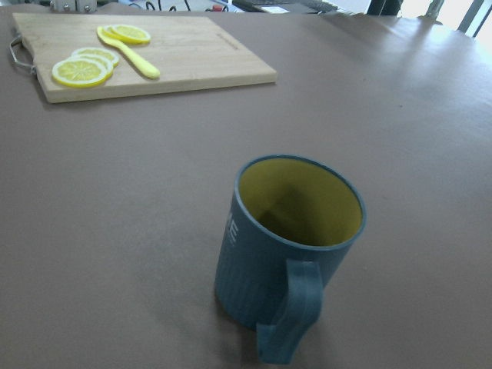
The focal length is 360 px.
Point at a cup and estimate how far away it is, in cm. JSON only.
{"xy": [296, 218], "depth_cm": 26.7}
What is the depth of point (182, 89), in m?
0.48
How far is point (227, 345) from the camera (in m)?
0.24
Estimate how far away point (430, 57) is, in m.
0.88
